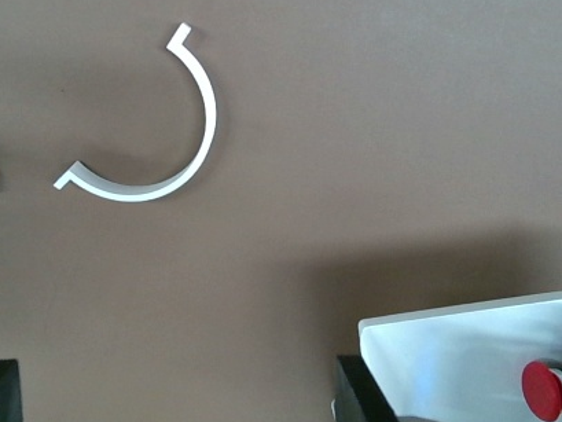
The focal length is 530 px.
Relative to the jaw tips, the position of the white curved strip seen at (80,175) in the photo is higher.
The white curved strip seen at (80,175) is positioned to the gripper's left.
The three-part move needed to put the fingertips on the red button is 0.23 m to the right, 0.10 m down and 0.18 m forward.
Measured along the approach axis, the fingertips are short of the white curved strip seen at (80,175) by 0.34 m.
